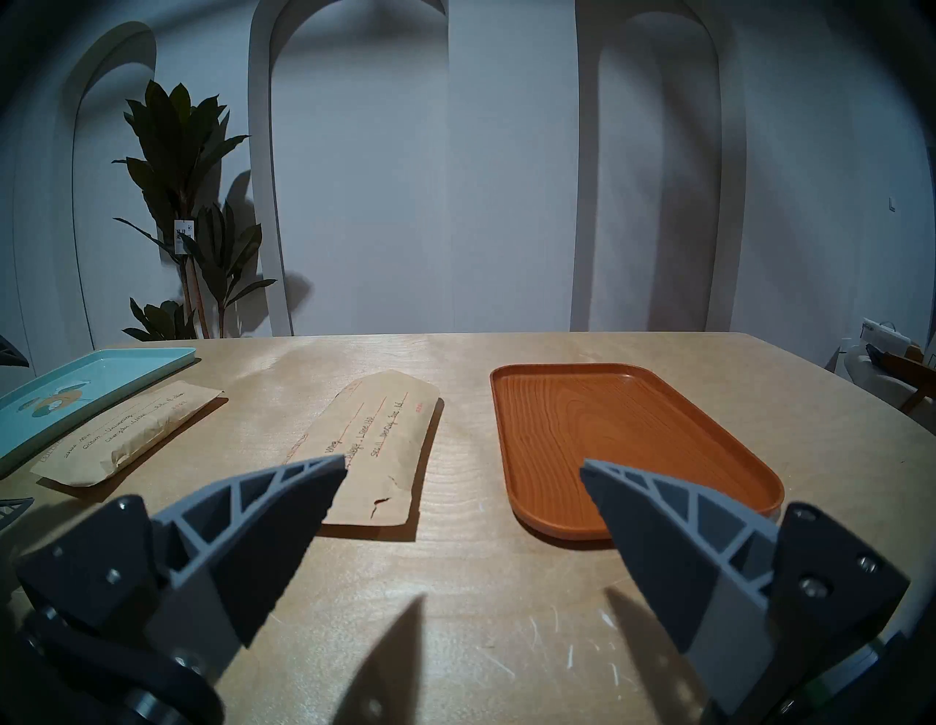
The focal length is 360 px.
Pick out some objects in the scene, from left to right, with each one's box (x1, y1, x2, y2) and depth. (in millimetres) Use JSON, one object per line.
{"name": "green potted plant", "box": [113, 81, 248, 338], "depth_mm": 1020}
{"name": "green potted plant", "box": [123, 298, 196, 342], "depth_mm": 1144}
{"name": "green potted plant", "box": [182, 203, 276, 337], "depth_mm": 1279}
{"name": "brown paper envelope", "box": [287, 371, 439, 526], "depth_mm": 253}
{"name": "orange plastic tray", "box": [490, 364, 784, 540], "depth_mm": 296}

